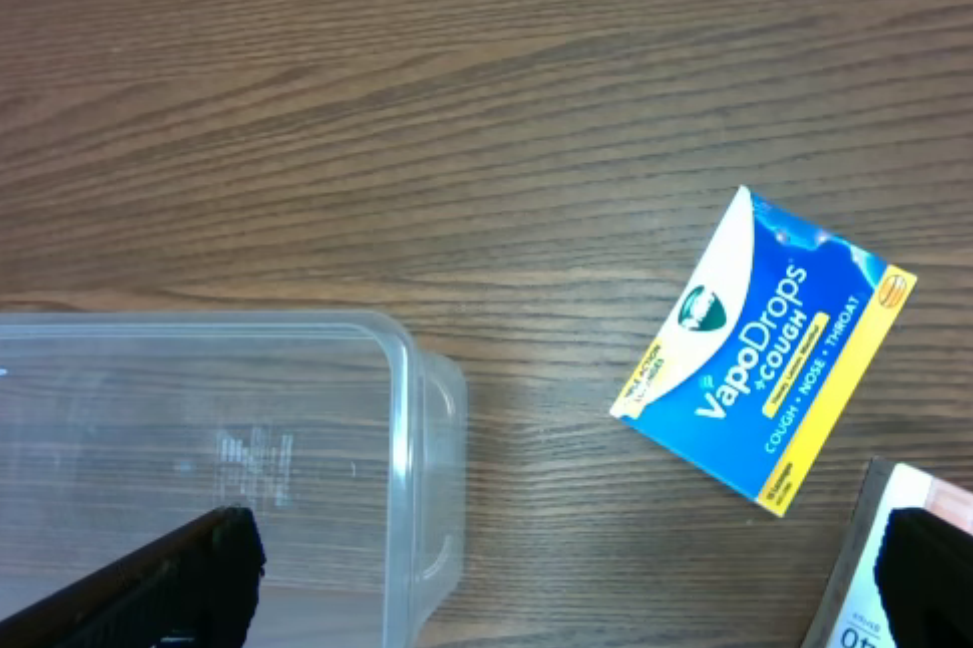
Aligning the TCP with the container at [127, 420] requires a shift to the left.
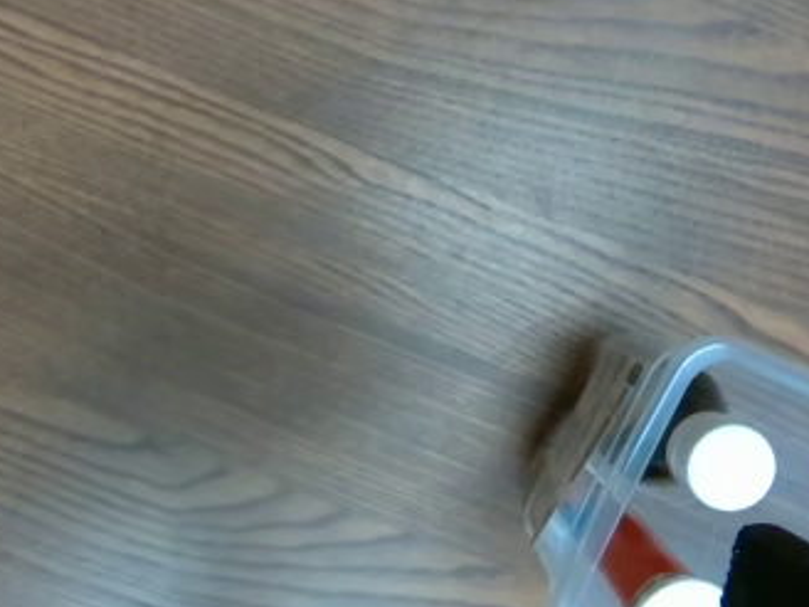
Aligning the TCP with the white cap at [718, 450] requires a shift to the right.
